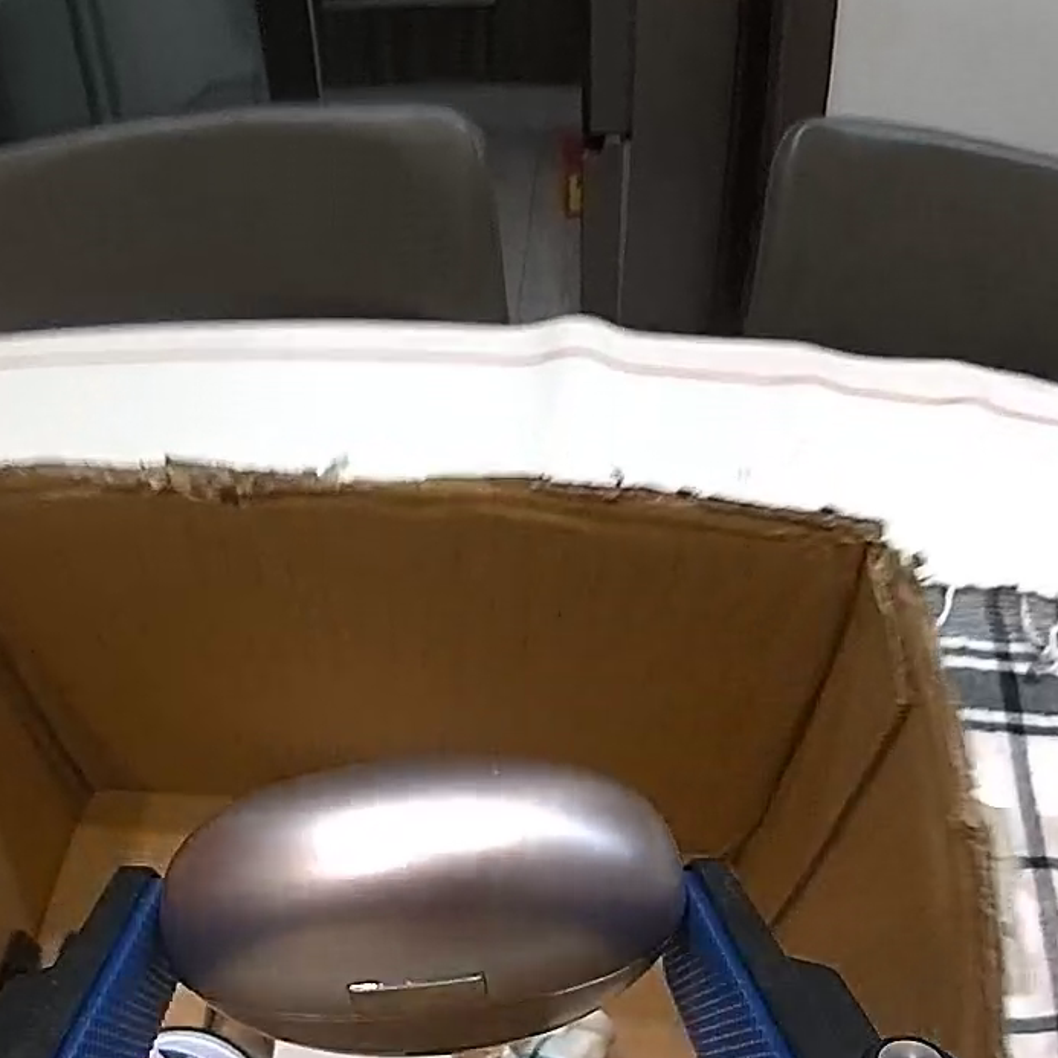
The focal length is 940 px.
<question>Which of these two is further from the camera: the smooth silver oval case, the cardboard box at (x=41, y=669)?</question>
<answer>The cardboard box.</answer>
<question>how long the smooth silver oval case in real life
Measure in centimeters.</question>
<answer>Approximately 6.1 cm.</answer>
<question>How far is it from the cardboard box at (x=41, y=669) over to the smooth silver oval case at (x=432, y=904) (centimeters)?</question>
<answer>Approximately 19.8 cm.</answer>
